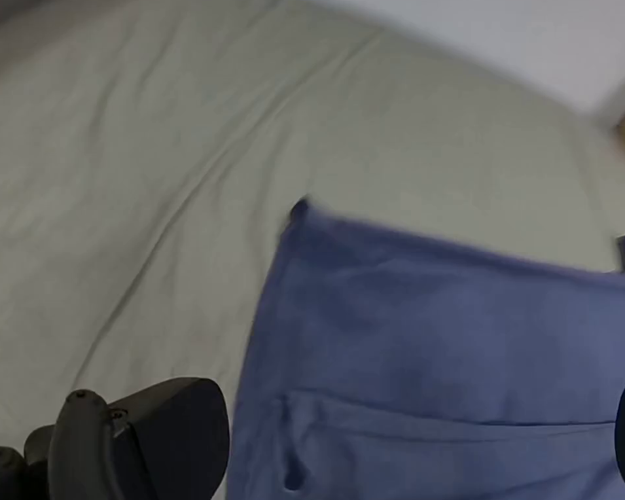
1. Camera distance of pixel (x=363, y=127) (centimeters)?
roughly 43.1 centimeters
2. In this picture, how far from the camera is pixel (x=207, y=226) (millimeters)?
roughly 299 millimeters
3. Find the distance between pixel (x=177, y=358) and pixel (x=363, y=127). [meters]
roughly 0.329 meters
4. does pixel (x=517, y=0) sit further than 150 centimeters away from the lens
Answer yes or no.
no
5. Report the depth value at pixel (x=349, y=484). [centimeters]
roughly 20.1 centimeters
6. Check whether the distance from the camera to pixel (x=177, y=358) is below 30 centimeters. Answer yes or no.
yes
